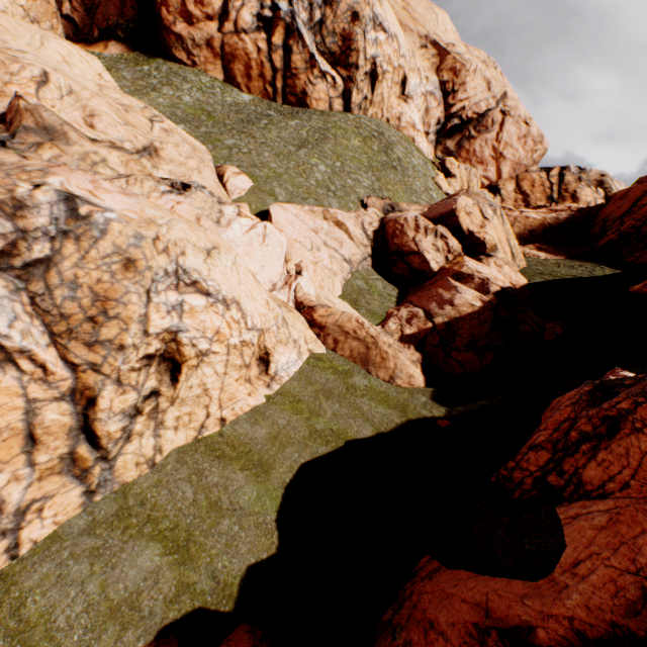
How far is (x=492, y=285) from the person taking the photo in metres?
20.7

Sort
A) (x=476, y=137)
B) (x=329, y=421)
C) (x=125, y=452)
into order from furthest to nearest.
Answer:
(x=476, y=137) > (x=329, y=421) > (x=125, y=452)

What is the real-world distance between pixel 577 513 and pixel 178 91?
148 feet

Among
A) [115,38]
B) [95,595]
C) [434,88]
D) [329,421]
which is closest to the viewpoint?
[95,595]

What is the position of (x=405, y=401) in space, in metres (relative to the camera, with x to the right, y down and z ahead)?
(3.84, 3.65, 15.08)

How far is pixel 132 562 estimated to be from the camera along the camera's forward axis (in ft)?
28.1

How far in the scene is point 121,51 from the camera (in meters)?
39.1

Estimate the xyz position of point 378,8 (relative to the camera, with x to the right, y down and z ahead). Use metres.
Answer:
(6.82, -39.00, 40.06)

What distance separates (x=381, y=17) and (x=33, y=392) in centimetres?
5344

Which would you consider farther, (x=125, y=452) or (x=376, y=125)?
(x=376, y=125)

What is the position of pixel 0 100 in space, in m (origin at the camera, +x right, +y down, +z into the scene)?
(-16.80, -11.60, 16.83)

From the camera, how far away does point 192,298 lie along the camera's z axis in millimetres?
10156

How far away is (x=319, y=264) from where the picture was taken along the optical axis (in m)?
21.7

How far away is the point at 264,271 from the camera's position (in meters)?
17.6

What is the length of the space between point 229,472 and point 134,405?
382 centimetres

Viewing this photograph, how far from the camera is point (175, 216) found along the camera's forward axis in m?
11.7

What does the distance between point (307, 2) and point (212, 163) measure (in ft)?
89.8

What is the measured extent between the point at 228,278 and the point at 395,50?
4975 centimetres

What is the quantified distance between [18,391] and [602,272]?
36.4 meters

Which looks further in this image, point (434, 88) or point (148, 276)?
point (434, 88)

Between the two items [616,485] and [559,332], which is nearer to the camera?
[616,485]

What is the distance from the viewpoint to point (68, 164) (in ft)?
47.2

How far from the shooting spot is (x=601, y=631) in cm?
546
